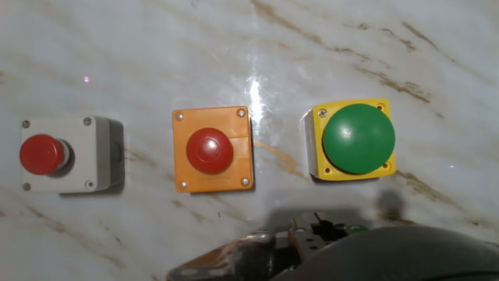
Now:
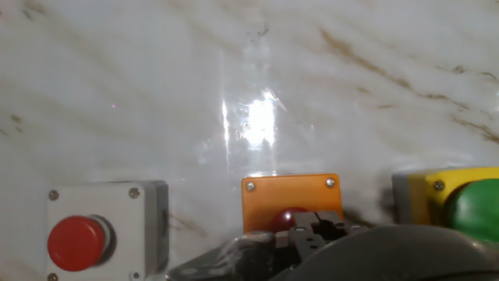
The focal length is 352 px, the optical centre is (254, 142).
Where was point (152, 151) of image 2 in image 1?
[110, 97]
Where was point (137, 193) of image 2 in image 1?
[90, 122]
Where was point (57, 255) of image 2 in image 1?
[25, 161]
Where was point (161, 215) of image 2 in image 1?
[116, 148]
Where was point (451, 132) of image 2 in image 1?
[354, 79]
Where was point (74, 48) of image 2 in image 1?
[45, 14]
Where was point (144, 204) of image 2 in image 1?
[96, 131]
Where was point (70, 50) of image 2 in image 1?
[41, 15]
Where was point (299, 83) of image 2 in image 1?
[230, 40]
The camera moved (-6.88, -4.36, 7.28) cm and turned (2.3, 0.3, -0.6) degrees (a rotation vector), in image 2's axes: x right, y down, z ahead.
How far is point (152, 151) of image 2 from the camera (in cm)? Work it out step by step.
Same point in image 1: (110, 97)
Lens distortion: small
Without the rotation = (110, 97) rotated by (-2.3, -0.3, 0.6) degrees = (109, 110)
Shift in x = 109 − 152 = -43 px
Pixels from centre = 109 − 254 = -145 px
Depth = (focal length × move right − pixels from centre × move ahead) / shift = (352 × (-6.88) − (-145) × 7.28) / (-43) = (-2421.76 − (-1055.6)) / (-43) = -1366.16 / (-43) = 31.8 cm
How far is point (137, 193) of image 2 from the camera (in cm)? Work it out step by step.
Same point in image 1: (90, 122)
Lens distortion: small
Without the rotation = (90, 122) rotated by (-2.3, -0.3, 0.6) degrees = (88, 134)
Shift in y = 134 − 193 = -59 px
Pixels from centre = 134 − 142 = -8 px
Depth = (focal length × move down − pixels from centre × move ahead) / shift = (352 × (-4.36) − (-8) × 7.28) / (-59) = (-1534.72 − (-58.24)) / (-59) = -1476.48 / (-59) = 25.0 cm
